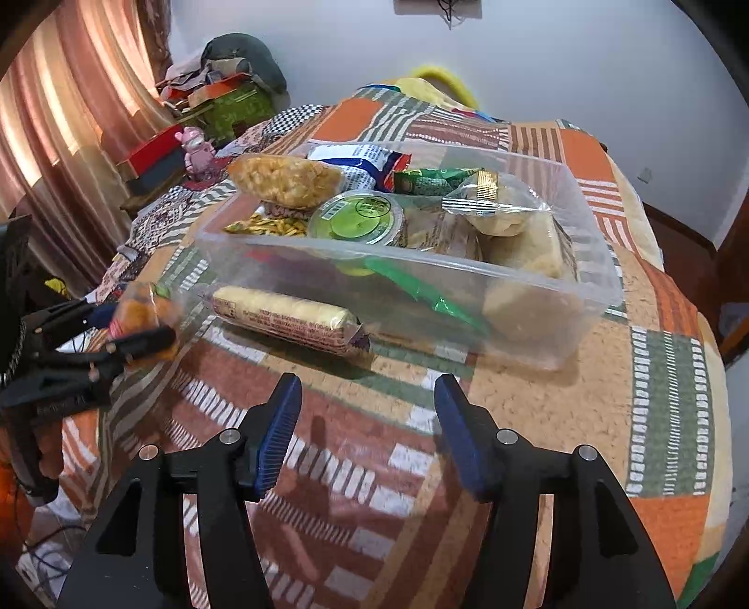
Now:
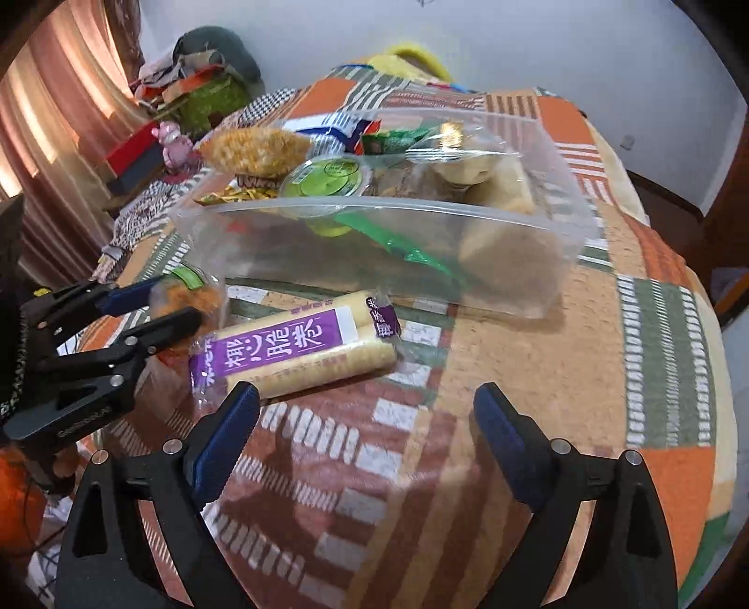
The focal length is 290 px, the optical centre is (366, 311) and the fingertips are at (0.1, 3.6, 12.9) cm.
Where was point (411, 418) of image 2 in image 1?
[425, 465]
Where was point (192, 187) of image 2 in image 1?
[214, 201]
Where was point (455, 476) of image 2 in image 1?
[463, 520]
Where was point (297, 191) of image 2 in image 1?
[327, 228]
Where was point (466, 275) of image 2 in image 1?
[489, 326]
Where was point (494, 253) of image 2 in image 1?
[518, 309]
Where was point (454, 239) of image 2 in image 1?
[484, 296]
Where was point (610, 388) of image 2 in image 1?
[615, 439]
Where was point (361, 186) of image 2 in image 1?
[392, 229]
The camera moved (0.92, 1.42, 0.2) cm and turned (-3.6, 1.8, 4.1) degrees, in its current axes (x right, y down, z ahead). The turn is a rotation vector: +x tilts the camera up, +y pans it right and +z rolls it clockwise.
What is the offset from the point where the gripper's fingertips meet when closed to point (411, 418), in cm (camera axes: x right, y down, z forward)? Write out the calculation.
In image 1: (425, 465)
Lens distortion: too large to triangulate
Depth: about 13.1 cm
Right of the camera: about 2.1 cm
Down from the camera: about 5.1 cm
From the fingertips = (right, down, depth) - fingertips = (2.1, 5.1, 13.1) - (0.1, 3.6, 12.9) = (2.0, 1.5, 0.2) cm
Between the fingers? maybe
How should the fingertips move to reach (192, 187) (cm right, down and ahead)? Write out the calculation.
In image 1: (214, 201)
Lens distortion: too large to triangulate
Depth: about 17.5 cm
Right of the camera: about -13.1 cm
Down from the camera: about -9.3 cm
From the fingertips = (right, down, depth) - fingertips = (-13.1, -9.3, 17.5) - (0.1, 3.6, 12.9) = (-13.2, -12.9, 4.6) cm
Between the fingers? no
